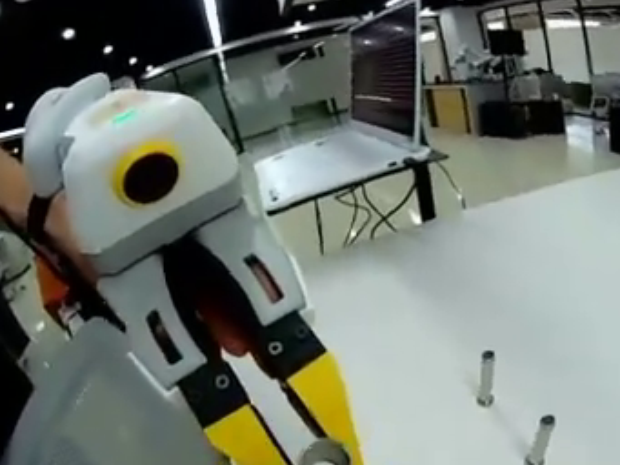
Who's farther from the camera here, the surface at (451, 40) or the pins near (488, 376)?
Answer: surface at (451, 40)
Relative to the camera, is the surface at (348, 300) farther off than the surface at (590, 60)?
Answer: Nope.
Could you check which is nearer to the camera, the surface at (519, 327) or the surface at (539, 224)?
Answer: surface at (519, 327)
